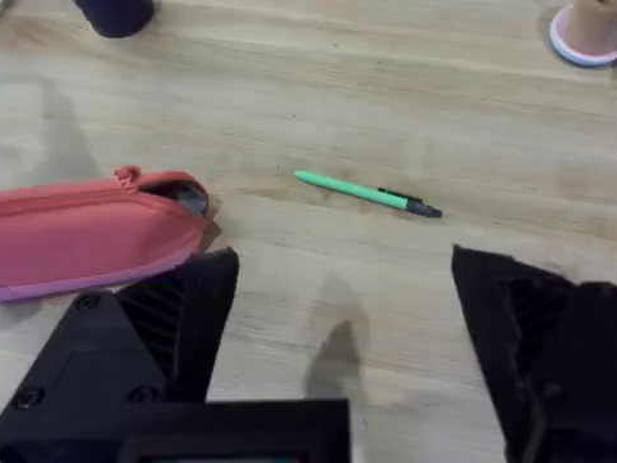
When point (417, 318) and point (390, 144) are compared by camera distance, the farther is point (390, 144).
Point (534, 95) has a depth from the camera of 47 centimeters.
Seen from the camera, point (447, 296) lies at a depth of 41 centimeters.
